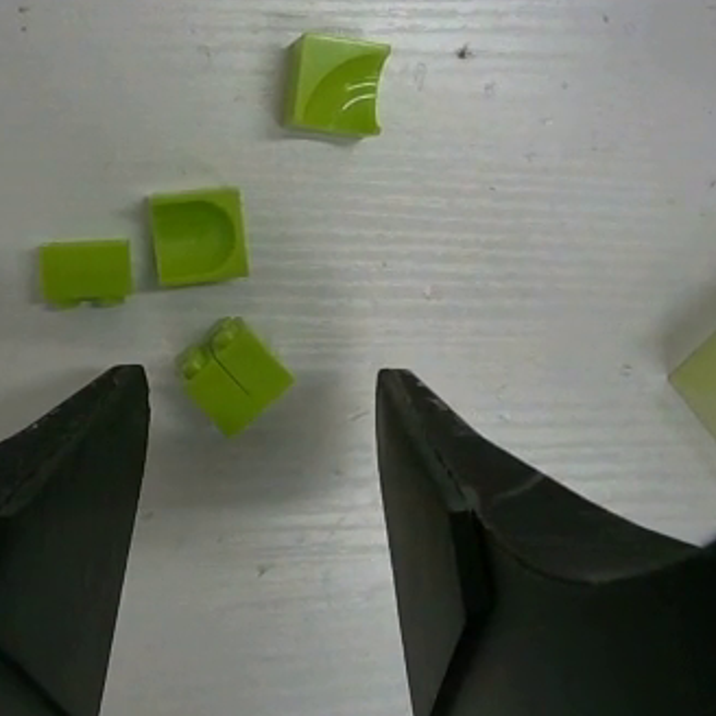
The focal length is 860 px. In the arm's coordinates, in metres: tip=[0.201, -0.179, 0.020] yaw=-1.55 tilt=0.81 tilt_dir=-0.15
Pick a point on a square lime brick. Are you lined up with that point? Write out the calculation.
Square lime brick: pixel (236, 378)
Going straight down, the gripper lands at: (272, 385)
Error right in the picture: about -0.007 m
Error up in the picture: about 0.002 m
Picture right, in the arm's axes = (cos(yaw), sin(yaw)) = (cos(-1.55), sin(-1.55)) = (0.021, -1.000)
Picture up, in the arm's axes = (-sin(yaw), cos(yaw)) = (1.000, 0.021)
Move = error right * picture right + error up * picture up = -0.007 * (0.021, -1.000) + 0.002 * (1.000, 0.021) = (0.002, 0.007) m
Goal = tip + move = (0.201, -0.179) + (0.002, 0.007) = (0.203, -0.172) m
Length of the move = sqrt(0.002^2 + 0.007^2) = 0.007 m
Lined up (within 0.02 m)? 0.007 < 0.02, so yes
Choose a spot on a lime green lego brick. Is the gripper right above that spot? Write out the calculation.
Lime green lego brick: pixel (332, 84)
Going straight down, the gripper lands at: (272, 385)
Error right in the picture: about 0.011 m
Error up in the picture: about 0.053 m
Picture right, in the arm's axes = (cos(yaw), sin(yaw)) = (cos(-1.55), sin(-1.55)) = (0.021, -1.000)
Picture up, in the arm's axes = (-sin(yaw), cos(yaw)) = (1.000, 0.021)
Move = error right * picture right + error up * picture up = 0.011 * (0.021, -1.000) + 0.053 * (1.000, 0.021) = (0.053, -0.010) m
Goal = tip + move = (0.201, -0.179) + (0.053, -0.010) = (0.254, -0.189) m
Length of the move = sqrt(0.053^2 + (-0.010)^2) = 0.054 m
Lined up (within 0.02 m)? 0.054 >= 0.02, so no
